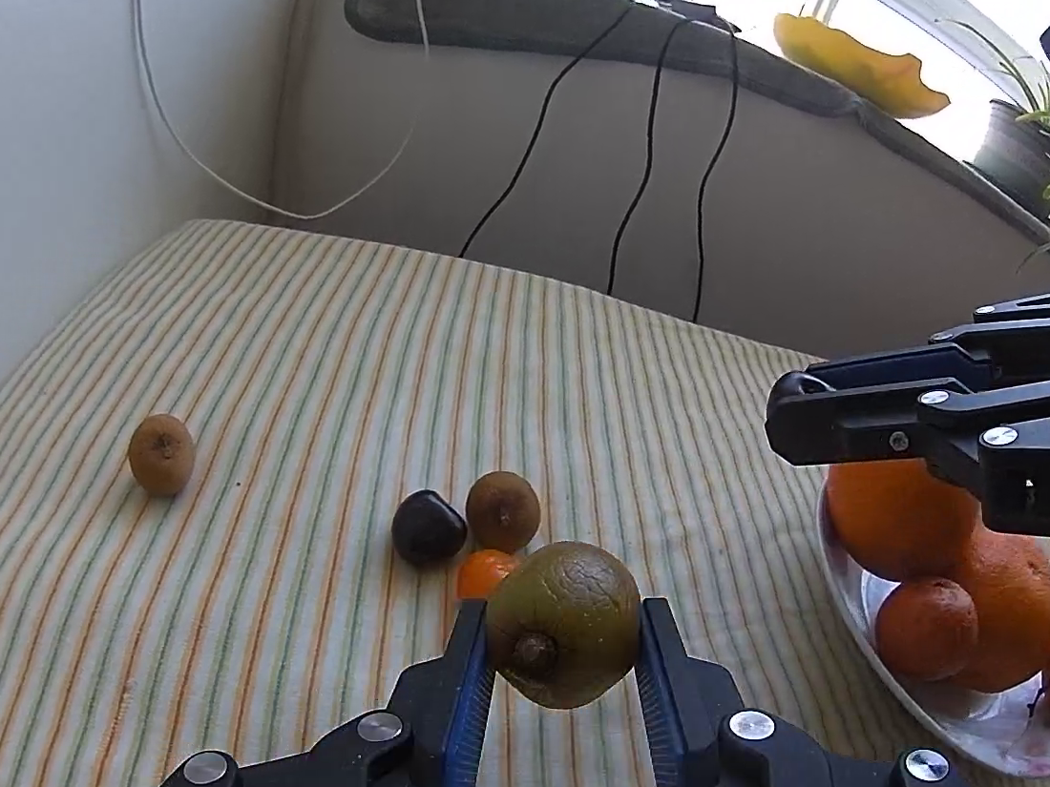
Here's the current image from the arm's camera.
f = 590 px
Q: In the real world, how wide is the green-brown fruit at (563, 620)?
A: About 2.9 centimetres
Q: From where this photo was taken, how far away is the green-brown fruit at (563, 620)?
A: About 10.4 centimetres
